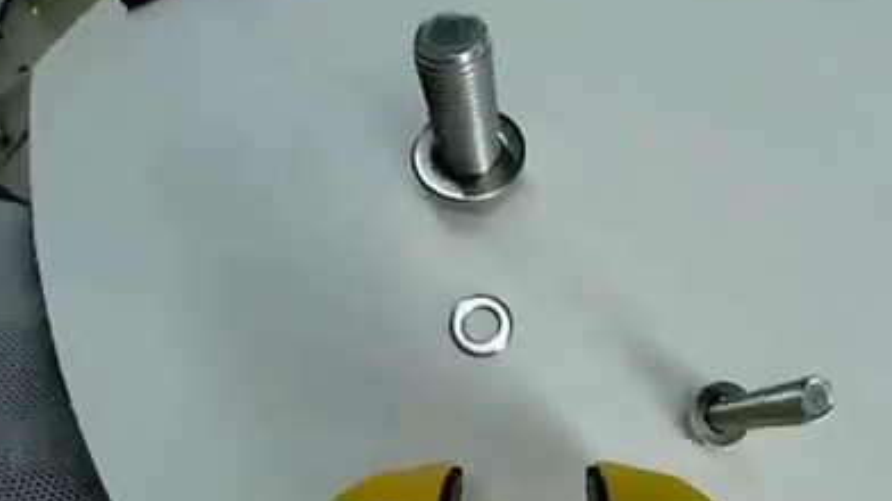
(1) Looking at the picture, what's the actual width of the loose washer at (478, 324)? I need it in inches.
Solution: 0.8
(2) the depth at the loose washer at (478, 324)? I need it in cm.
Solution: 14.8
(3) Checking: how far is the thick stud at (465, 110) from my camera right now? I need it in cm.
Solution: 12.2
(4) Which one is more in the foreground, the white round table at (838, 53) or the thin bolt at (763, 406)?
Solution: thin bolt
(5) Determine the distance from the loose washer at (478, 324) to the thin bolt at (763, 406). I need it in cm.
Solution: 8.7
